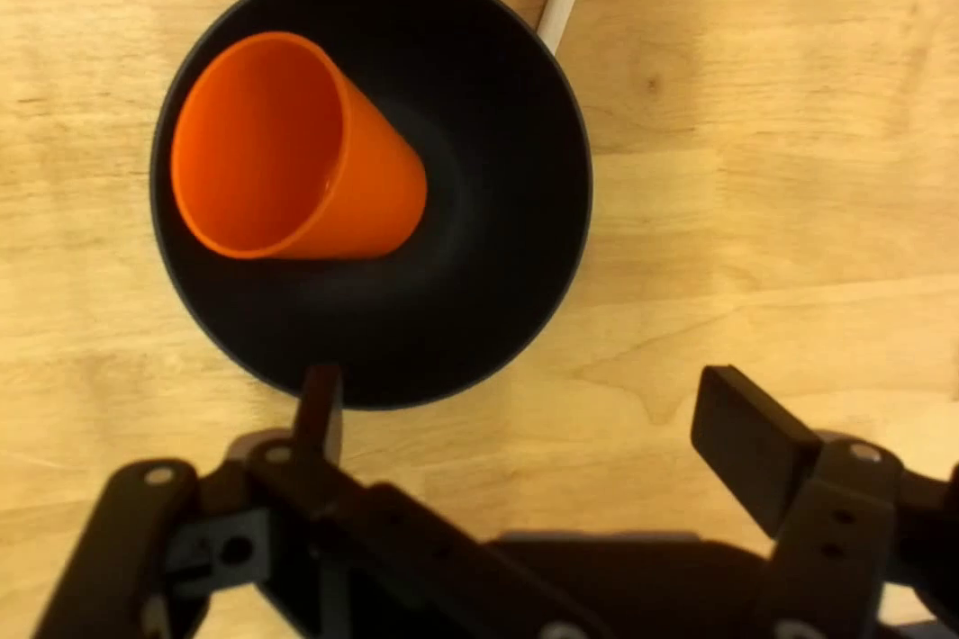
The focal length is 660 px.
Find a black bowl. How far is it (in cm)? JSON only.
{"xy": [421, 316], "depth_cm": 32.5}
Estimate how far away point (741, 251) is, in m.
0.35
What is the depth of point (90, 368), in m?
0.32
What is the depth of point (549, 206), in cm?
28.7
